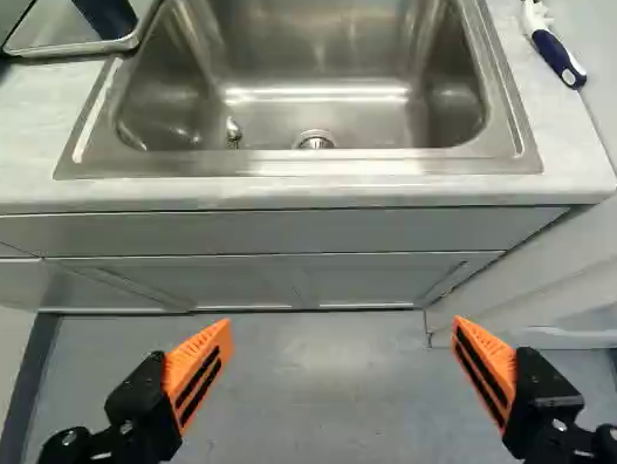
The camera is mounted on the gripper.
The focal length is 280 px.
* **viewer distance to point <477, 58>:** 0.433 m
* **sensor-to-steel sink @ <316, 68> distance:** 0.690 m
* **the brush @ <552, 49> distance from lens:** 0.398 m
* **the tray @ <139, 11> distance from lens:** 0.522 m
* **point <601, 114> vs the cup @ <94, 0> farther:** the cup @ <94, 0>
